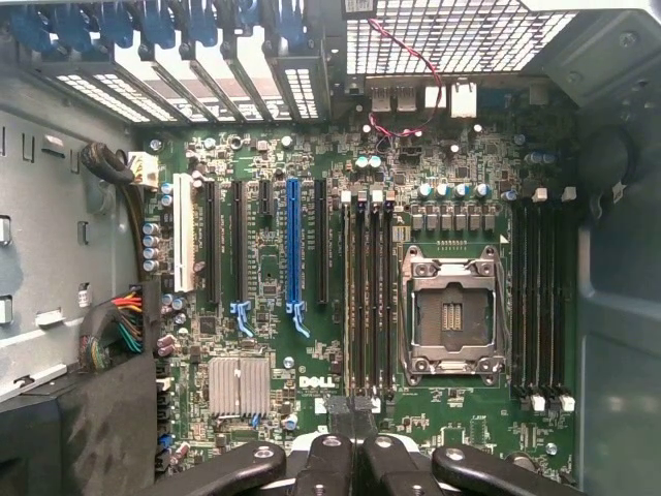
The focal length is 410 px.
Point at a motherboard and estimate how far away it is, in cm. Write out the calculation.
Pixel: (338, 260)
Endpoints: (161, 284), (574, 284)
Apparent span = 574 - 161 = 413 px
Physical span ≈ 31.2 cm
Depth = focal length * physical span / apparent span = 410 * 31.2 / 413 = 31.0 cm
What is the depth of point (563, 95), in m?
0.29
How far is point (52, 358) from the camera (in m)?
0.23
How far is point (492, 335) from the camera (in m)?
0.30
